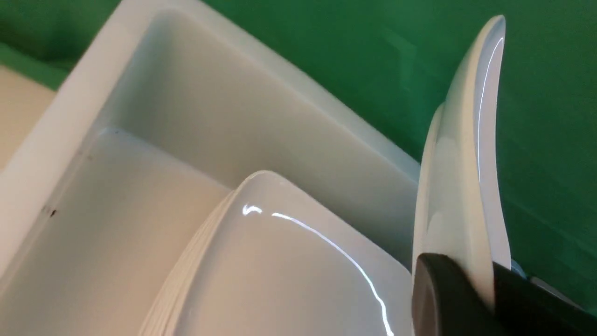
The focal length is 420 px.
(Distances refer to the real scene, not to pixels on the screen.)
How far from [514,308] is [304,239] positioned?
25.9 centimetres

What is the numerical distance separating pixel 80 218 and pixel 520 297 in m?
0.297

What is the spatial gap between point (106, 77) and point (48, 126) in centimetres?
4.1

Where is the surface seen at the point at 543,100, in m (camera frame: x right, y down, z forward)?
(0.194, -0.058, 0.337)

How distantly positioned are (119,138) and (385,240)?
0.887 feet

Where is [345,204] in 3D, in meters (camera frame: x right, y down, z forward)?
(0.043, 0.029, 0.395)

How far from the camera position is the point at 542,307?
87 millimetres

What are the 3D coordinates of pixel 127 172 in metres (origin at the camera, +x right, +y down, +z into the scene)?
(-0.140, -0.001, 0.342)

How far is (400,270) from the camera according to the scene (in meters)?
0.410

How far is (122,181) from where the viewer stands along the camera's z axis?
1.105 feet

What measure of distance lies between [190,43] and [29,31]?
0.541 ft

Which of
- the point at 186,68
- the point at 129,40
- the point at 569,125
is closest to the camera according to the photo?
the point at 129,40

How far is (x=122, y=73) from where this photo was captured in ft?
0.738

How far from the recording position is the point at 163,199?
1.163 feet

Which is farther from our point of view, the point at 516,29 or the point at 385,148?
the point at 385,148

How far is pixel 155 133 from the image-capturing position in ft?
1.136

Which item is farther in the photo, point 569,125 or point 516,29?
point 569,125

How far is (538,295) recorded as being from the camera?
0.090 meters

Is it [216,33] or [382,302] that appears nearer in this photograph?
[216,33]

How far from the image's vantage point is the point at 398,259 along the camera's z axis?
462 mm

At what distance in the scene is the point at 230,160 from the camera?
36.4 cm

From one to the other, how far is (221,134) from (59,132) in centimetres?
15.4

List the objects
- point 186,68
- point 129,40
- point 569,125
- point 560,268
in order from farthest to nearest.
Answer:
point 560,268, point 569,125, point 186,68, point 129,40
